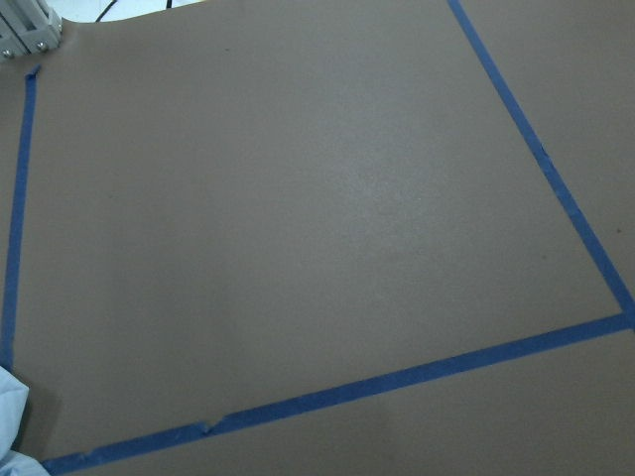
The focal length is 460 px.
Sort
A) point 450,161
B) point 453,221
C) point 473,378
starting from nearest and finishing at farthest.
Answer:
point 473,378 < point 453,221 < point 450,161

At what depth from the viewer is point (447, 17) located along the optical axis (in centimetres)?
41.8

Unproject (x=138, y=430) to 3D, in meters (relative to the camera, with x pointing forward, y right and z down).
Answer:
(0.272, -0.107, 0.116)

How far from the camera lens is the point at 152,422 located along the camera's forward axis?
0.274 meters

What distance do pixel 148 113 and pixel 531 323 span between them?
1.113 ft

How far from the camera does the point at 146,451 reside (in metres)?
0.266

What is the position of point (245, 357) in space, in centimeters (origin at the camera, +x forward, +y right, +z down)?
(28.7, -4.6, 7.6)

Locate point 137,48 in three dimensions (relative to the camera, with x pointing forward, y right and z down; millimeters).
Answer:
(436, -172, -179)

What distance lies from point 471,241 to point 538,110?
0.431ft

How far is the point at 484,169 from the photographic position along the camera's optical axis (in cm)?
33.8

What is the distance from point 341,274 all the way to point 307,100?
16.2cm

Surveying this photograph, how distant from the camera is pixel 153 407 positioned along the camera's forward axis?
278mm

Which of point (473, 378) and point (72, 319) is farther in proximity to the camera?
point (72, 319)

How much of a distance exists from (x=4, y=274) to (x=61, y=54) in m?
0.230

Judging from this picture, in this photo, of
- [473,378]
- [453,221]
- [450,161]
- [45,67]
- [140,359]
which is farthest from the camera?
[45,67]

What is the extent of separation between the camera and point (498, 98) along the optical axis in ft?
1.208

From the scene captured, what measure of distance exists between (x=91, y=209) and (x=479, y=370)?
0.981 ft

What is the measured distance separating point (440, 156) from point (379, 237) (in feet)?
0.274

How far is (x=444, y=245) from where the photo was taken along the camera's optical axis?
0.312 meters

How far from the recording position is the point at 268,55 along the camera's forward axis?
41.6cm

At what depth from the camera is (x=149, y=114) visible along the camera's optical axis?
394 mm

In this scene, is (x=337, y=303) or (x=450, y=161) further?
(x=450, y=161)

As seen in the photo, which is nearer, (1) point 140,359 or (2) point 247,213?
(1) point 140,359
